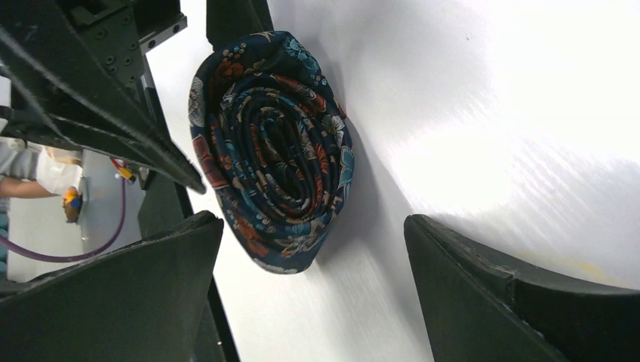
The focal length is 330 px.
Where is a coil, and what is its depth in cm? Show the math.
Pixel: (275, 151)
Edge pixels: (227, 45), (322, 243)
Size in the image = √((322 - 227)² + (243 - 45)²) = 220 px
Actual size ≈ 11.4 cm
Depth = focal length · actual size / size in the image = 330 · 11.4 / 220 = 17.1 cm
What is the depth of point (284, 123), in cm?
18.8
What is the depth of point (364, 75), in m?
0.18
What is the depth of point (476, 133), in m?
0.14
